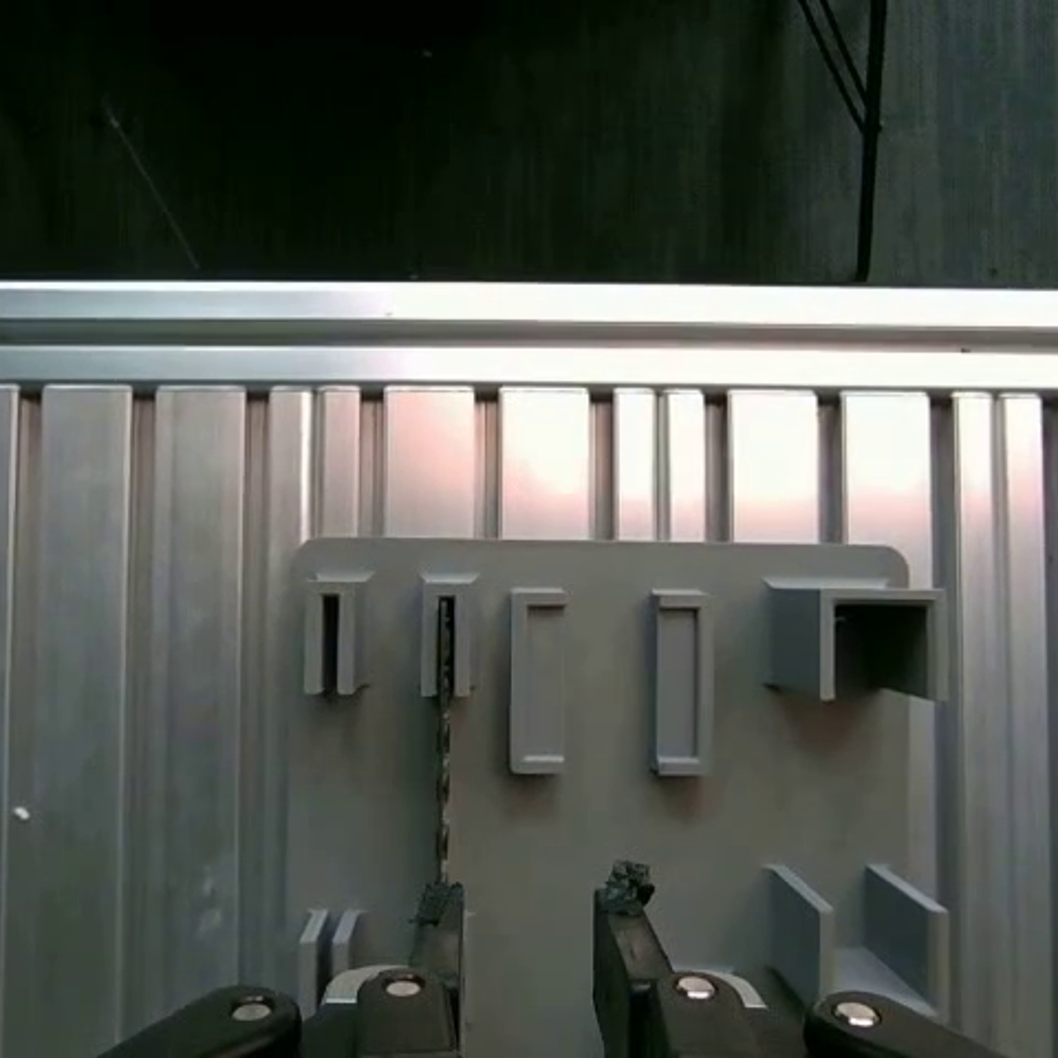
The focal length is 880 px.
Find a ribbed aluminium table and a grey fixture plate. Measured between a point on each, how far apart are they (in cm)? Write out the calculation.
Ribbed aluminium table: at (29, 730), depth ≈ 29.7 cm
Grey fixture plate: at (732, 838), depth ≈ 29.2 cm
Difference in the image plane ≈ 24.1 cm
Depth difference = 29.7 - 29.2 = 0.5 cm
Distance = √(difference in the image plane² + depth difference²) = √(24.1² + 0.5²) = 24.1 cm
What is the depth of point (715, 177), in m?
1.15
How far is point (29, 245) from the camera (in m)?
1.13
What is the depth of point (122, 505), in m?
0.30
